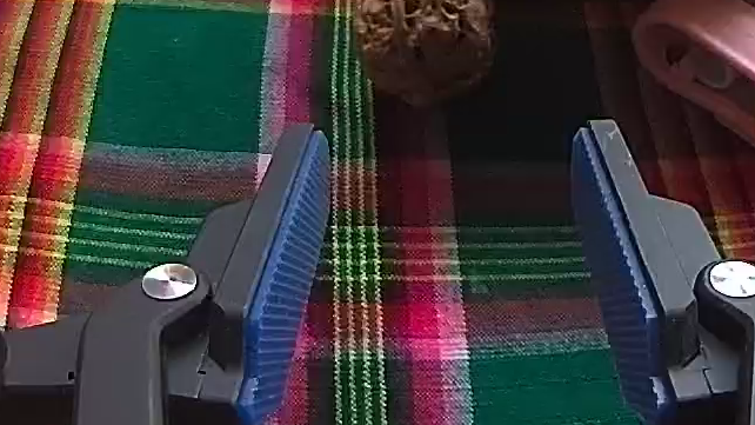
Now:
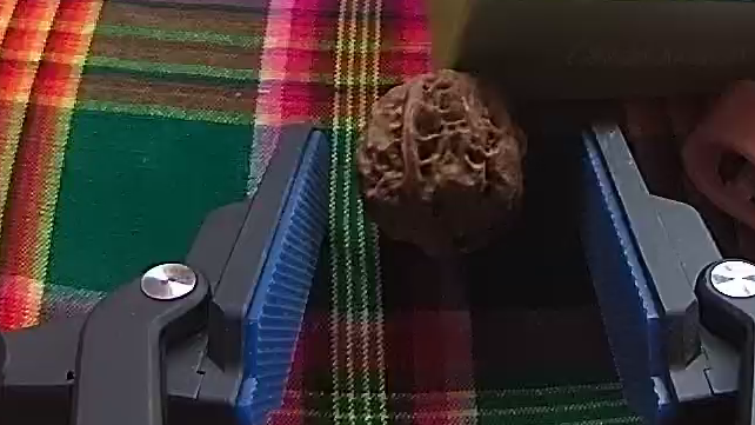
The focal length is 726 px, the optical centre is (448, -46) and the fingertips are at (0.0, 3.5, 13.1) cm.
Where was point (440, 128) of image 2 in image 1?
out of view
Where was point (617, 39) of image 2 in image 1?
out of view
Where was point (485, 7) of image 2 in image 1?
out of view
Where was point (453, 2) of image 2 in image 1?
out of view
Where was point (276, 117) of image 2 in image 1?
[288, 7]
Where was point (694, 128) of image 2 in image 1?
[641, 13]
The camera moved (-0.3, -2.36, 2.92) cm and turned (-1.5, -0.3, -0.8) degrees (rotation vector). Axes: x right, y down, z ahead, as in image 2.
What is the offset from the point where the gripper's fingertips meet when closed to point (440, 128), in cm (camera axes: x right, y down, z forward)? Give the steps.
In image 1: out of view, so can't triangulate
Depth by eye ≈ 11.0 cm
Right of the camera = (x − centre x) × depth / focal length = (440 − 448) × 11.0 / 726 = -0.1 cm
Down from the camera = (y − centre y) × depth / focal length = (128 − (-46)) × 11.0 / 726 = 2.6 cm
From the fingertips = (right, down, depth) − fingertips = (-0.1, 2.6, 11.0) − (0.0, 3.5, 13.1) = (-0.1, -0.9, -2.1) cm
If I closed now, would that point be between the fingertips? maybe
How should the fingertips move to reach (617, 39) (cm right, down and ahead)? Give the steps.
In image 1: out of view, so can't triangulate
Depth by eye ≈ 12.5 cm
Right of the camera = (x − centre x) × depth / focal length = (617 − 448) × 12.5 / 726 = 2.9 cm
Down from the camera = (y − centre y) × depth / focal length = (39 − (-46)) × 12.5 / 726 = 1.5 cm
From the fingertips = (right, down, depth) − fingertips = (2.9, 1.5, 12.5) − (0.0, 3.5, 13.1) = (2.9, -2.0, -0.6) cm
If I closed now, would that point be between the fingertips? no
